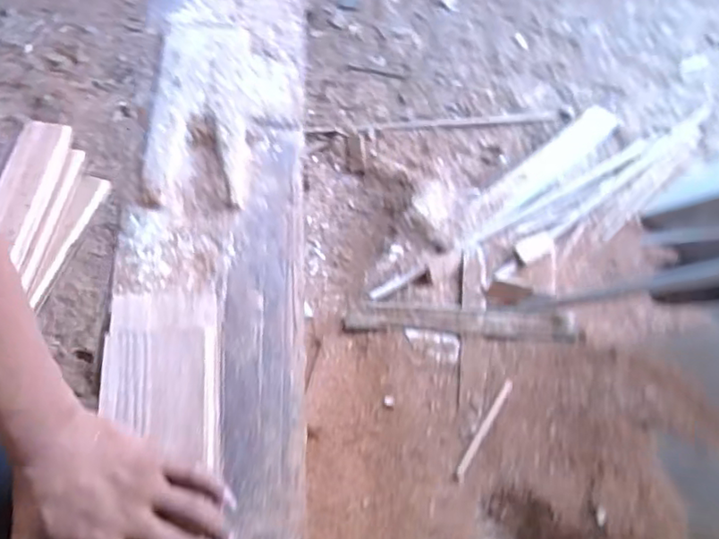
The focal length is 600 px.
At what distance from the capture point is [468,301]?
112.7 centimetres

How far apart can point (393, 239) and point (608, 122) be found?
662 millimetres

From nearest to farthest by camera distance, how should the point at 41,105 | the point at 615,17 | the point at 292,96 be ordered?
the point at 292,96, the point at 41,105, the point at 615,17

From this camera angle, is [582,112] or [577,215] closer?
[577,215]

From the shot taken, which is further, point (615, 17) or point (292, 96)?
point (615, 17)

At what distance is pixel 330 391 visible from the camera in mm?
1083

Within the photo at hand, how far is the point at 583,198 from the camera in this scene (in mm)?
1373

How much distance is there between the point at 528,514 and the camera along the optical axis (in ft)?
2.997

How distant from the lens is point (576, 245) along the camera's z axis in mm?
1310

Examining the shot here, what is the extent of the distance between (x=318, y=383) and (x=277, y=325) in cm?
51.2

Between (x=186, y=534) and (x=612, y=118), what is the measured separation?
142.4 cm

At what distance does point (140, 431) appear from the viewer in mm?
492

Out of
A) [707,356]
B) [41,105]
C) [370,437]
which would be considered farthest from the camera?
[41,105]

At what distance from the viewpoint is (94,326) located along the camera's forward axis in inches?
49.34

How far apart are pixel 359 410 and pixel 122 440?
1.999 feet

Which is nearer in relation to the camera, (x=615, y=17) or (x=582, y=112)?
(x=582, y=112)

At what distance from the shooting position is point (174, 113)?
0.692 metres

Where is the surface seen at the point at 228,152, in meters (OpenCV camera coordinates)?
(-0.149, -0.133, 0.683)

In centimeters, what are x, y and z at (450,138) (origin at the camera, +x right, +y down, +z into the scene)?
(22.5, -32.3, 150.0)

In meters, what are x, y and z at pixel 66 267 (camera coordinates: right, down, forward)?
(-0.640, -0.003, 1.301)

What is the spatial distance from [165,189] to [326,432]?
0.563 m

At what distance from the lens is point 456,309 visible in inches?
43.73

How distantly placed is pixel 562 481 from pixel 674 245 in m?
0.569
